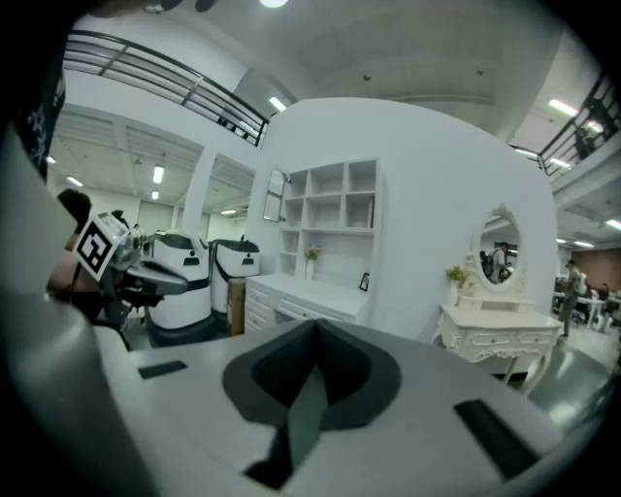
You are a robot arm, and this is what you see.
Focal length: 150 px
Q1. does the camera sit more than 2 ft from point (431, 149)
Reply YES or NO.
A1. YES

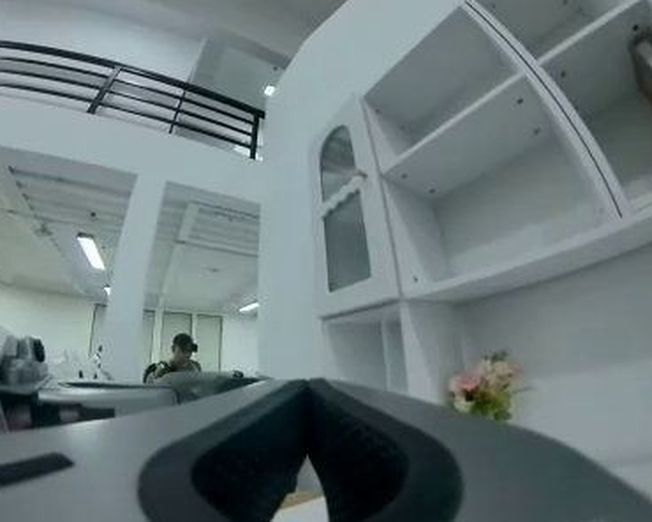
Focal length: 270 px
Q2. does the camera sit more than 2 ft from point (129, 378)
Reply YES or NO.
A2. YES

